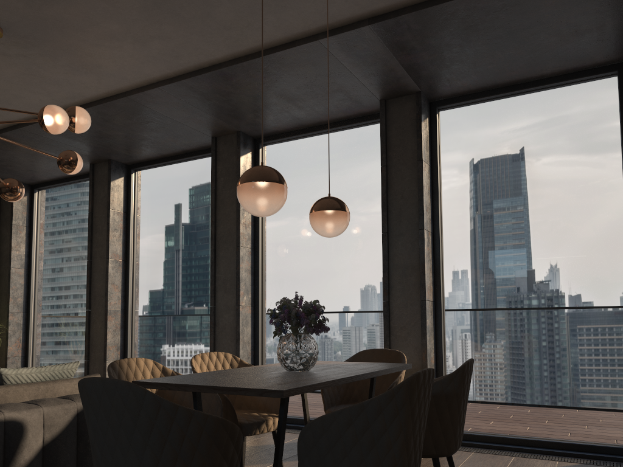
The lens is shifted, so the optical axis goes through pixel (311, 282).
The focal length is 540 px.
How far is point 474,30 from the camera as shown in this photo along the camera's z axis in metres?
3.67

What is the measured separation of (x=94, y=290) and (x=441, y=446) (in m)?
5.18

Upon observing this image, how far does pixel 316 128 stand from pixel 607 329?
3.20m

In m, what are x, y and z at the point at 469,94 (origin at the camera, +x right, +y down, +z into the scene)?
(1.37, -1.64, 4.68)

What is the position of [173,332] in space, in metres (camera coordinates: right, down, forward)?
(-1.59, 0.57, 6.19)

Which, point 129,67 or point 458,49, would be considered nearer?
point 458,49

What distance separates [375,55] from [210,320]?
3022 millimetres

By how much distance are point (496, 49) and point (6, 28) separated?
11.3 feet

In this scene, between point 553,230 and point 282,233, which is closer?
point 553,230

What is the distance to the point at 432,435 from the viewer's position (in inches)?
97.7

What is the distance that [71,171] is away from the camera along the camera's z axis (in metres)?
4.26

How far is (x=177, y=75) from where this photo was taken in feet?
14.5

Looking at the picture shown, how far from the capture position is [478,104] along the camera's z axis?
15.3 ft

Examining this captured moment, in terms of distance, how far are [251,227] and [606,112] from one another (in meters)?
3.35

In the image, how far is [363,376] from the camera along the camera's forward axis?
2592 mm

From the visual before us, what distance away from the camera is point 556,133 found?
435 cm

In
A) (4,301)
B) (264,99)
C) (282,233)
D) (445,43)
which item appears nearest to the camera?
(445,43)

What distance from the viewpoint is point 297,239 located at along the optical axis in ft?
17.9

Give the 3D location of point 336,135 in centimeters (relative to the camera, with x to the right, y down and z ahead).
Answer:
(25, -146, 533)

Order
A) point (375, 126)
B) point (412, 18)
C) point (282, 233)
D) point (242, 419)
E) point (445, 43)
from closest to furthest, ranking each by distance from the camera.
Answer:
1. point (242, 419)
2. point (412, 18)
3. point (445, 43)
4. point (375, 126)
5. point (282, 233)

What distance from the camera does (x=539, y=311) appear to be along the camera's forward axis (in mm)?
4328

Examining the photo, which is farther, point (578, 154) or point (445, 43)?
point (578, 154)

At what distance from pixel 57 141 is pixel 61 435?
3.98m
